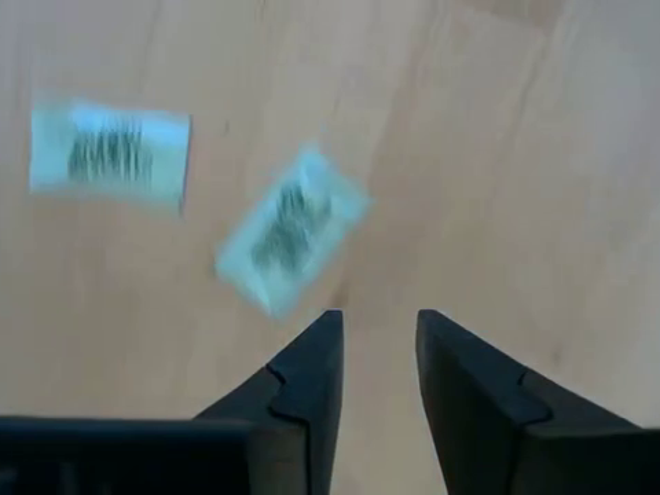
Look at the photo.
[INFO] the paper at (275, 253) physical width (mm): 34
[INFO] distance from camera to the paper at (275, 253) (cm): 18
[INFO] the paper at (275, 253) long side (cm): 6
